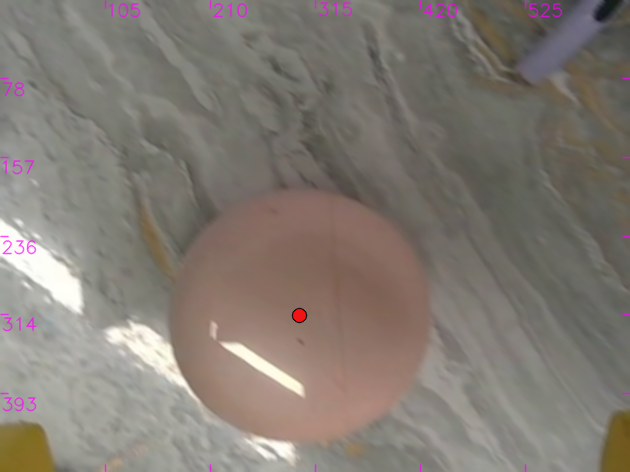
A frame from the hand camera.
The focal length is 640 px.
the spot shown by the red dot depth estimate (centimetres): 11
